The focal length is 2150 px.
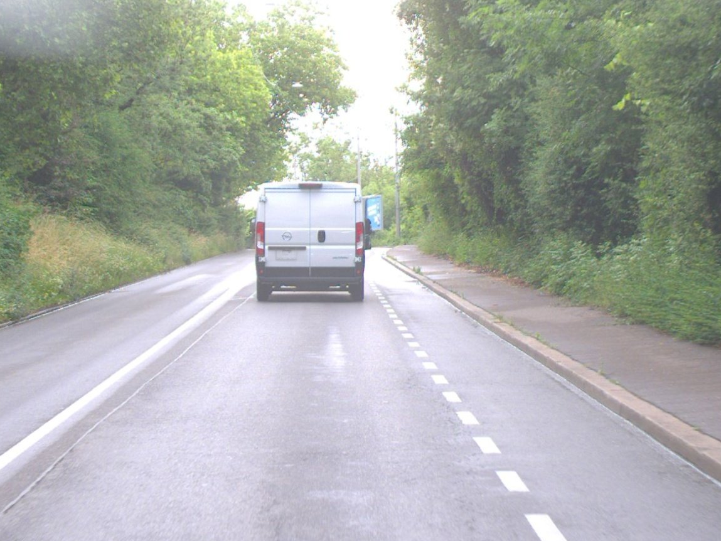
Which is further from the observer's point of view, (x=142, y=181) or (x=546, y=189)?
(x=142, y=181)

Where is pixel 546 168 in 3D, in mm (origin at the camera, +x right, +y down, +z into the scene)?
(3773, -2062, 43725)

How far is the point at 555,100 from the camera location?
43420 mm

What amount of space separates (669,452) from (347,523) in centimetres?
388

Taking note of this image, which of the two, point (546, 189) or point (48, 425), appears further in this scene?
point (546, 189)

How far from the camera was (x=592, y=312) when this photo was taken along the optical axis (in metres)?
30.4

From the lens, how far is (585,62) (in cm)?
3533

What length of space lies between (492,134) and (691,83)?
75.3ft

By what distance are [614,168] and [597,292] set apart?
488 centimetres

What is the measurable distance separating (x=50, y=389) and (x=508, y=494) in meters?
8.91

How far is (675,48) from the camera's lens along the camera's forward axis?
2499 cm

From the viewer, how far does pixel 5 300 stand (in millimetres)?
34324

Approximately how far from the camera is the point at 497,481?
1264 centimetres

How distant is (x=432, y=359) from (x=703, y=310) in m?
3.05

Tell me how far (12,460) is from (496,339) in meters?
13.9

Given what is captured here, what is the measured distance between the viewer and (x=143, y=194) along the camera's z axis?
74.6 m

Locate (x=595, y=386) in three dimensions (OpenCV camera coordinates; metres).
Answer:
(2.10, 1.04, 19.32)

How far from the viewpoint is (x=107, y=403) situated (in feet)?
59.4

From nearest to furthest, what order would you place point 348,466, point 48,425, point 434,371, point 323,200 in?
point 348,466 < point 48,425 < point 434,371 < point 323,200

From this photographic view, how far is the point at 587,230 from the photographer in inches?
1607

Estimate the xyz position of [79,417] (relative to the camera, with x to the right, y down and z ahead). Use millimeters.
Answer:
(-2193, 1138, 16764)

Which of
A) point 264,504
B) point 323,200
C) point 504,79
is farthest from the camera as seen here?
point 504,79

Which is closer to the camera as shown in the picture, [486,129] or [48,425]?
[48,425]
